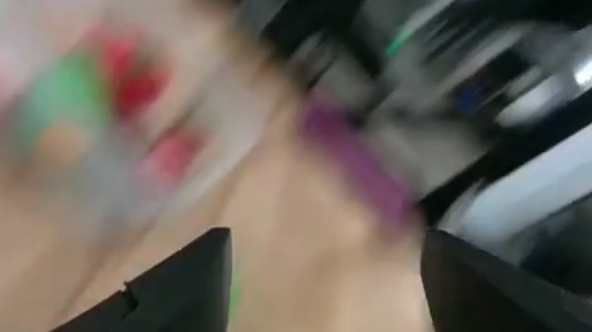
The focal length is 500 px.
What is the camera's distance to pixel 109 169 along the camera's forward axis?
30.0 centimetres

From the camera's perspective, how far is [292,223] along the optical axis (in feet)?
1.396

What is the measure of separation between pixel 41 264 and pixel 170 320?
0.661ft

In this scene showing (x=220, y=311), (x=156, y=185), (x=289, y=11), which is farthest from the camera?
(x=289, y=11)

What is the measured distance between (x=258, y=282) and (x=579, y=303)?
291mm

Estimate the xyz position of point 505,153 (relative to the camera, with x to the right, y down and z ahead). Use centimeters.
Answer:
(36.3, -2.3, 86.5)

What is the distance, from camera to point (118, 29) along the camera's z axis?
387mm

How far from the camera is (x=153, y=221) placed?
0.304m

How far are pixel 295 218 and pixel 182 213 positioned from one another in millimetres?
130

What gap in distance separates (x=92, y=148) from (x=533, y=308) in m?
0.280

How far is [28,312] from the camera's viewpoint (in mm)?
218

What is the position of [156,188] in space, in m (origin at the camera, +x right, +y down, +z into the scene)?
(-0.092, 0.014, 0.323)

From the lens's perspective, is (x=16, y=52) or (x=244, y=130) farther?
(x=244, y=130)

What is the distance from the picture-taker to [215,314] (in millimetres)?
90

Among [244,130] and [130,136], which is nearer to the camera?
[130,136]

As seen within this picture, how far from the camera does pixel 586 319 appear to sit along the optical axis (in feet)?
0.220

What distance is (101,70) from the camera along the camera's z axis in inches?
13.58

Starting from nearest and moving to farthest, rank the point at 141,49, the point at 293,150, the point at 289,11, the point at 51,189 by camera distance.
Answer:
the point at 51,189 < the point at 141,49 < the point at 293,150 < the point at 289,11

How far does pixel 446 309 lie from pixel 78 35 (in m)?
0.334

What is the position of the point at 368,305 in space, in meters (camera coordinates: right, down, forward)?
(0.064, 0.125, 0.446)

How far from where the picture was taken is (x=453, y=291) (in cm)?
9.1

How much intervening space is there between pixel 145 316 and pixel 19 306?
18.8cm
